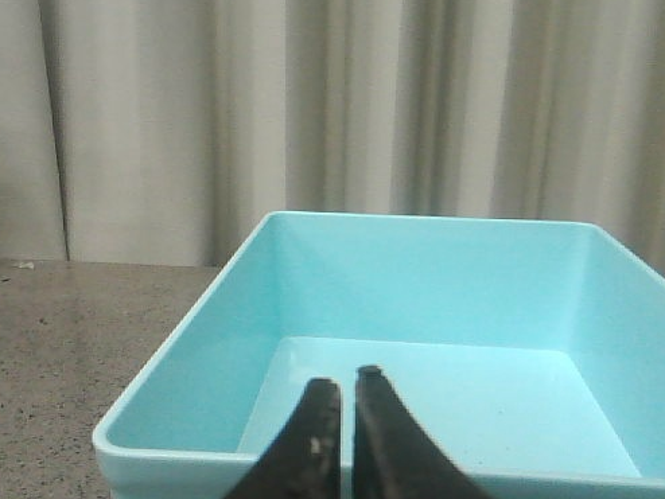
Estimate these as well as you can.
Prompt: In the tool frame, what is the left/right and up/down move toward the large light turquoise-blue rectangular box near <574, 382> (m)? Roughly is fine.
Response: To line the gripper up with the large light turquoise-blue rectangular box near <574, 382> in its own frame, it should move 0.16 meters to the right and 0.15 meters down.

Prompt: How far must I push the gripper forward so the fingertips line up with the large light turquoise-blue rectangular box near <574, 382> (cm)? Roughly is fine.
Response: The large light turquoise-blue rectangular box near <574, 382>: 29 centimeters.

